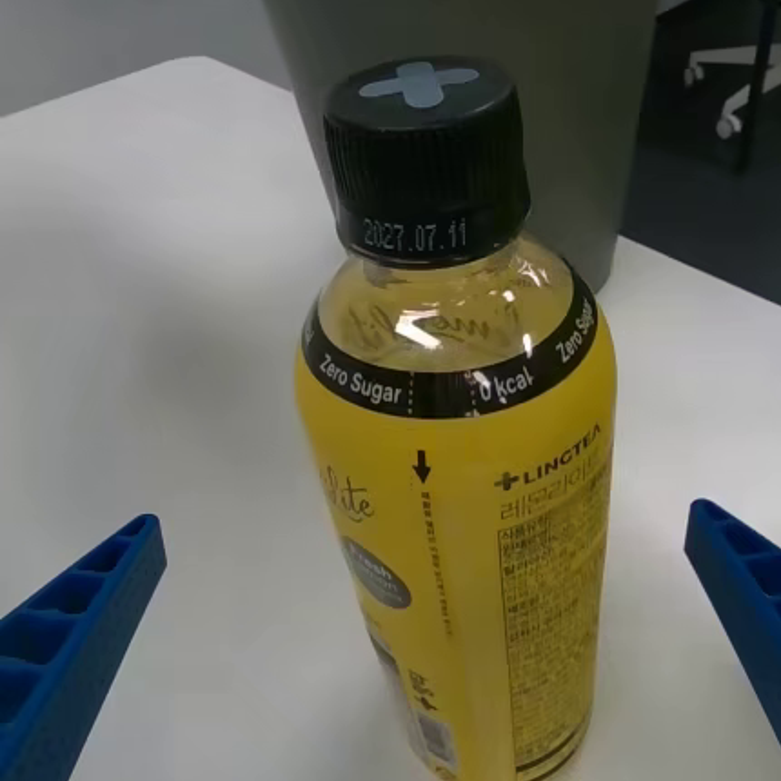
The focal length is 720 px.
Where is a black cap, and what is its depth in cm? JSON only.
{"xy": [429, 153], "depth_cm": 9.9}
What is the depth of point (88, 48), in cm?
152.6
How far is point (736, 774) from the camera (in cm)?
21.1
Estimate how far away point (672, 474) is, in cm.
29.8
